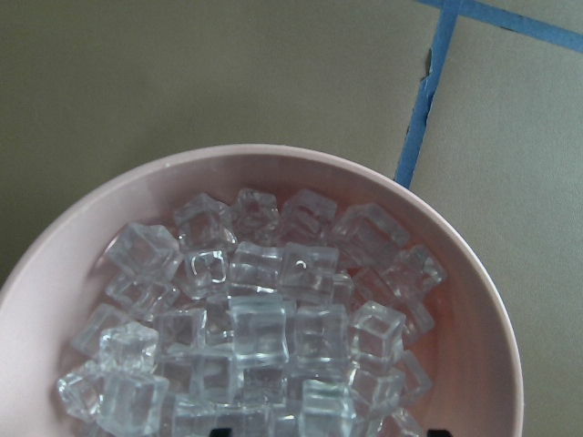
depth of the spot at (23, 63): 23 centimeters
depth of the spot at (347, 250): 19 centimeters
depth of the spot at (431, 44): 25 centimeters
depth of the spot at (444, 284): 18 centimeters
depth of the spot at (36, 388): 18 centimeters
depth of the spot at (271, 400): 19 centimeters
